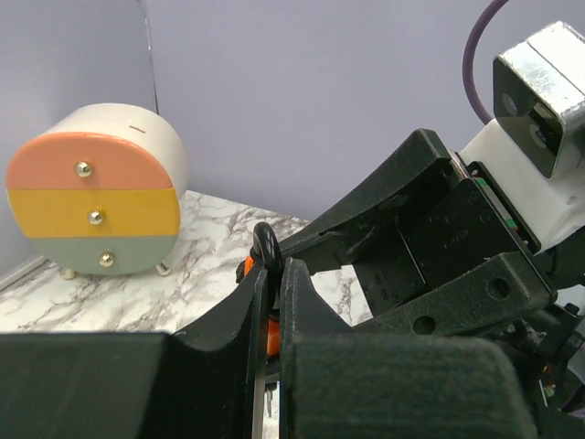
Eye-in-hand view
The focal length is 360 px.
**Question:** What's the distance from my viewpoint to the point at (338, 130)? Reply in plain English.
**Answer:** Relative to the camera, the point at (338, 130) sits at a depth of 737mm.

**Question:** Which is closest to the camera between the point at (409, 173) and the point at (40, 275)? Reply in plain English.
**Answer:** Looking at the point at (409, 173) and the point at (40, 275), what sits nearer the lens is the point at (409, 173).

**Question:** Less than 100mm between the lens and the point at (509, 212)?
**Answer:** no

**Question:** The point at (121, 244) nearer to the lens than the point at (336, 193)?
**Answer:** yes

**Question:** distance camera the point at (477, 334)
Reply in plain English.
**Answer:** The z-distance from the camera to the point at (477, 334) is 139mm.

